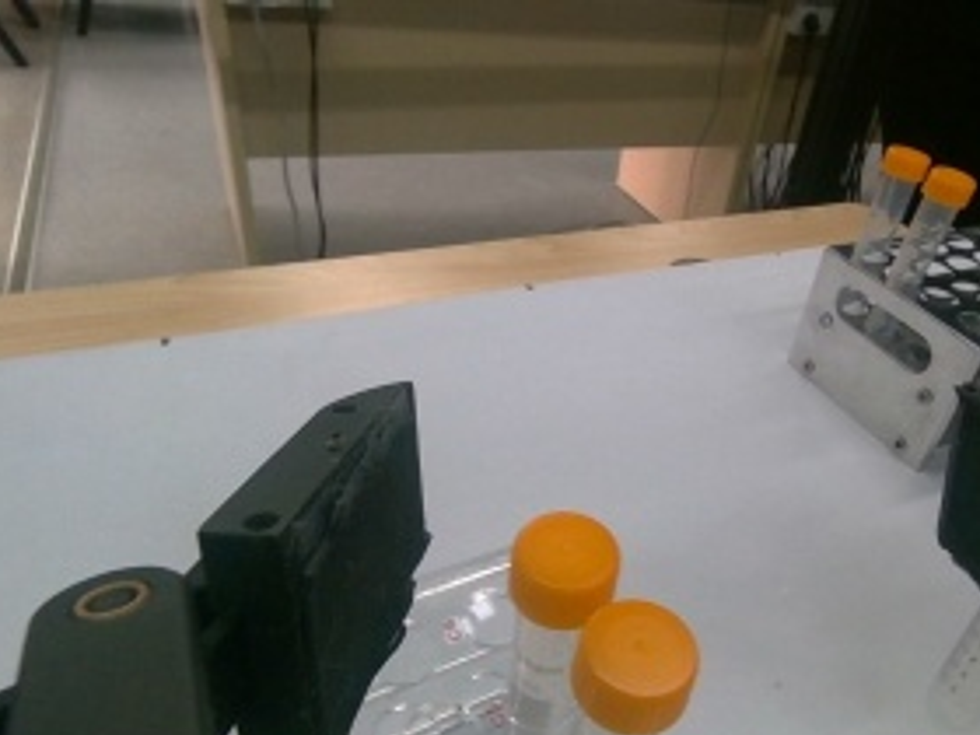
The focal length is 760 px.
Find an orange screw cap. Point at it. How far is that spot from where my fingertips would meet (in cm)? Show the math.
Where the fingertips would meet: pixel (672, 433), depth ≈ 11.2 cm
Orange screw cap: pixel (635, 673), depth ≈ 12.4 cm
Ahead = object depth - fingertip depth = 12.4 - 11.2 = 1.2 cm
Right of the fingertips ≈ -0.5 cm
Down from the fingertips ≈ 4.0 cm
Distance = √(ahead² + right² + down²) = √(1.2² + (-0.5)² + 4.0²) = 4.2 cm
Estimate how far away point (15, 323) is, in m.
0.40
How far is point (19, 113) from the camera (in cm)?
233.1
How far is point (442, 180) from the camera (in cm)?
237.5
